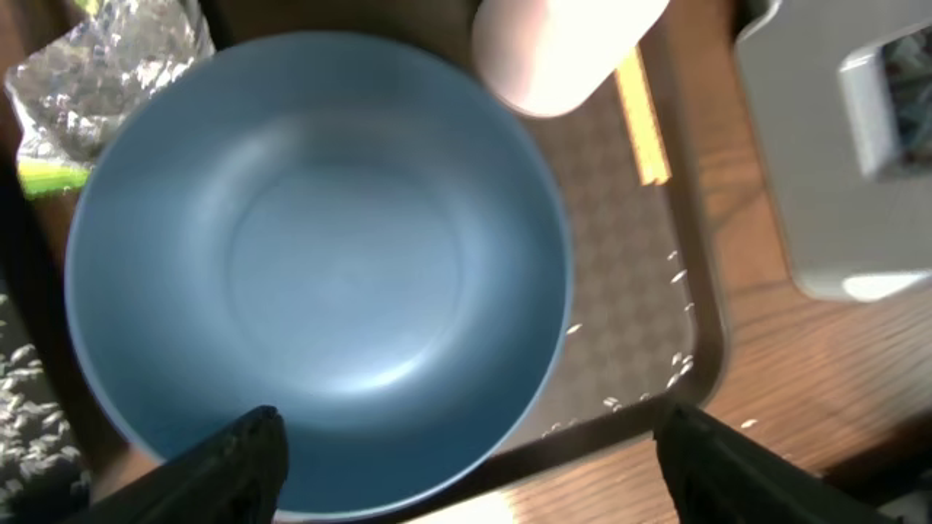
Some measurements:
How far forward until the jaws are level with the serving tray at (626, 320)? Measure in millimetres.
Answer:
159
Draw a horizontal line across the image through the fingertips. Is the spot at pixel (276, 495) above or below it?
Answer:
below
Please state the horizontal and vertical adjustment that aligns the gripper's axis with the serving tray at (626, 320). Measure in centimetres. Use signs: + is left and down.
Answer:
(-9.1, 7.7)
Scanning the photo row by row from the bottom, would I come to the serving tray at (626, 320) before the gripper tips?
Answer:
no
